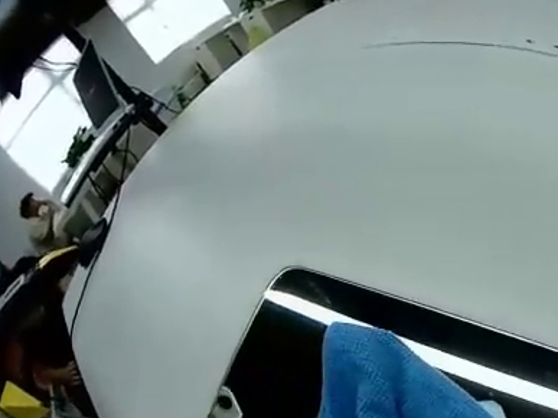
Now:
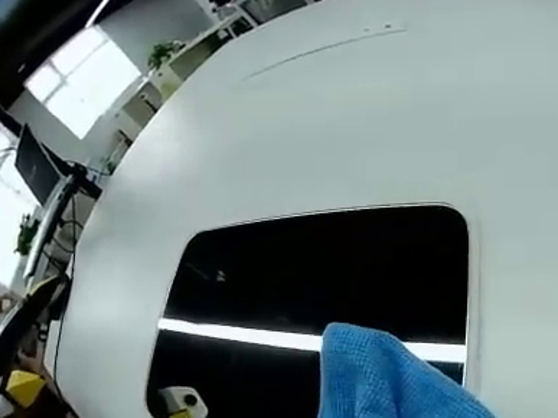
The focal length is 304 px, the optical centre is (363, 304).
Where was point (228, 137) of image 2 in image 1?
[343, 122]
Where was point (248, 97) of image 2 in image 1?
[372, 74]
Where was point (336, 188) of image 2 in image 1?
[517, 290]
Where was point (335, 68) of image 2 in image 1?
[496, 79]
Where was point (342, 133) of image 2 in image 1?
[523, 193]
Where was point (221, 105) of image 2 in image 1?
[331, 72]
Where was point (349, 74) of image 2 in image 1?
[518, 97]
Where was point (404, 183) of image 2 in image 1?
out of view
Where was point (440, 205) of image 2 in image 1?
out of view
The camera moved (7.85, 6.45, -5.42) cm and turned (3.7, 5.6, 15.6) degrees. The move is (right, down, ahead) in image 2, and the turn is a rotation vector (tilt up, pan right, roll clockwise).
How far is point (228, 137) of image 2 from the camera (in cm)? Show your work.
In image 1: (343, 122)
Lens distortion: too large to triangulate
Depth ≈ 29.6 cm
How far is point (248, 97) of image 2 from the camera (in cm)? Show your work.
In image 1: (372, 74)
Lens distortion: too large to triangulate
Depth ≈ 33.3 cm
